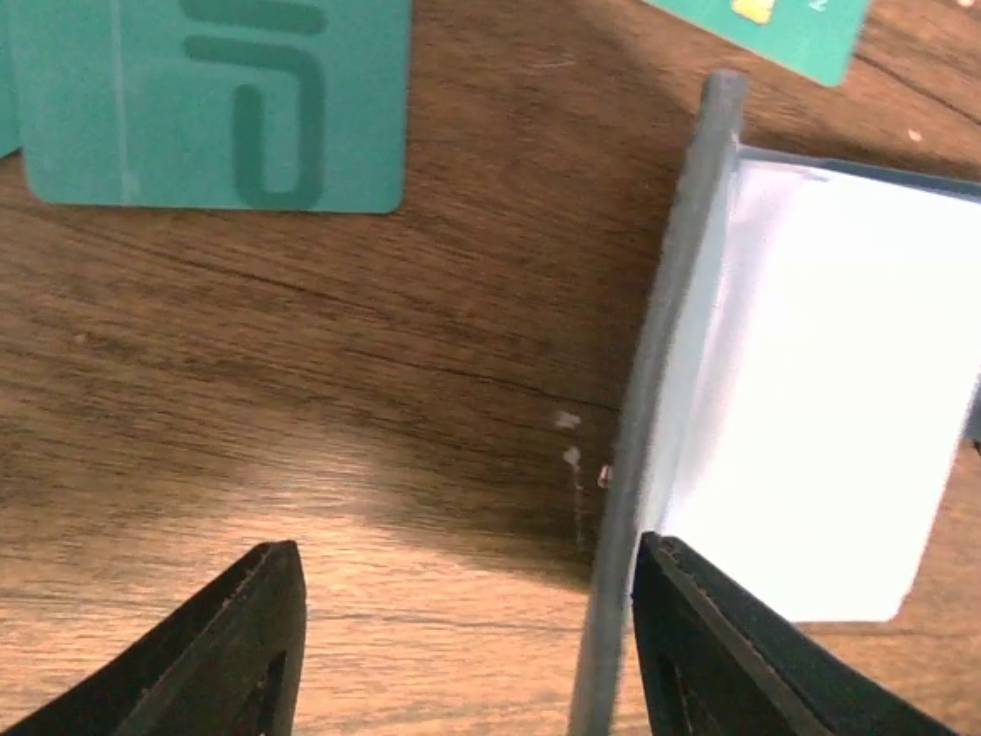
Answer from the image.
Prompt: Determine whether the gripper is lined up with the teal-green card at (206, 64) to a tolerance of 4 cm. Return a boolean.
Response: False

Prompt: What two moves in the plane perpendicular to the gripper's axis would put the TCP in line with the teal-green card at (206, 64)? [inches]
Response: 1.5 in left, 2.6 in up

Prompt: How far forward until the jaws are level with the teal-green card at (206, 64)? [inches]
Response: 1.3 in

